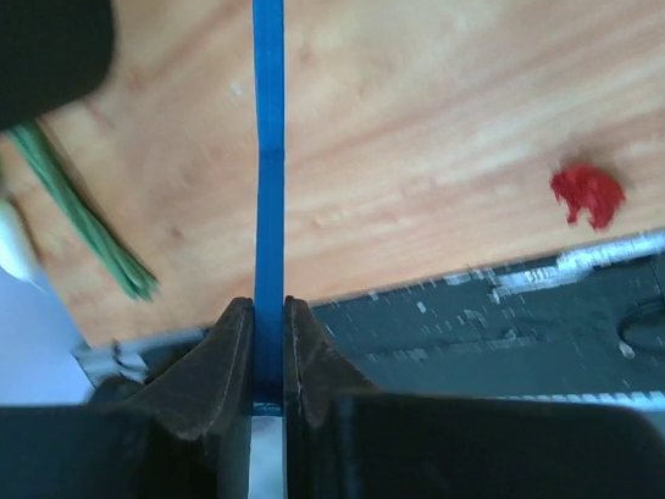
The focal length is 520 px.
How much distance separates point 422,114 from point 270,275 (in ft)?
0.915

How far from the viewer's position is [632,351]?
383 mm

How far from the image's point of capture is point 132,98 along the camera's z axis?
1.667ft

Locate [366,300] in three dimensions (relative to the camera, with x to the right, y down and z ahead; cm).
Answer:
(2.9, 4.6, 48.2)

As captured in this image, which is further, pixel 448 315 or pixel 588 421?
pixel 448 315

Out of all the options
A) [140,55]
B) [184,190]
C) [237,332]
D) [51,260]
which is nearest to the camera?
[237,332]

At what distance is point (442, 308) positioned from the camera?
44.6 centimetres

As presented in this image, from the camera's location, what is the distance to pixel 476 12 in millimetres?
334

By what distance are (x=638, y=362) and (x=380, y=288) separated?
19.2 centimetres

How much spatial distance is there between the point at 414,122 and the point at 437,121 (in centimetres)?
1.7

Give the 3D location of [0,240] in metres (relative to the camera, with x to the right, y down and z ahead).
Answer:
(-0.476, -0.012, 0.697)

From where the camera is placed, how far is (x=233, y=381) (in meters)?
0.086

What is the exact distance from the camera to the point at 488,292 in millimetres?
419

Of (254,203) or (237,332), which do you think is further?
(254,203)

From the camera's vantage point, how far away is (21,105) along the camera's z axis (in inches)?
16.46

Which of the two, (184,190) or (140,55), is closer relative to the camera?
(140,55)

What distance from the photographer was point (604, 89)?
32.4cm

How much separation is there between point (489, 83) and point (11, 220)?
666 millimetres

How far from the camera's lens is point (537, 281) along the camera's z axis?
0.397 metres

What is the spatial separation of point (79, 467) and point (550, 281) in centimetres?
40.0

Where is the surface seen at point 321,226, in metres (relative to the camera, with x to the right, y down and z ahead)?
(-0.011, -0.021, 0.469)

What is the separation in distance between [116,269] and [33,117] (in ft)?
0.723

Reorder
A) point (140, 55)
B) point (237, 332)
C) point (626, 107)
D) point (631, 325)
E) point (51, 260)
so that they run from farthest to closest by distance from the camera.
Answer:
point (51, 260), point (140, 55), point (631, 325), point (626, 107), point (237, 332)
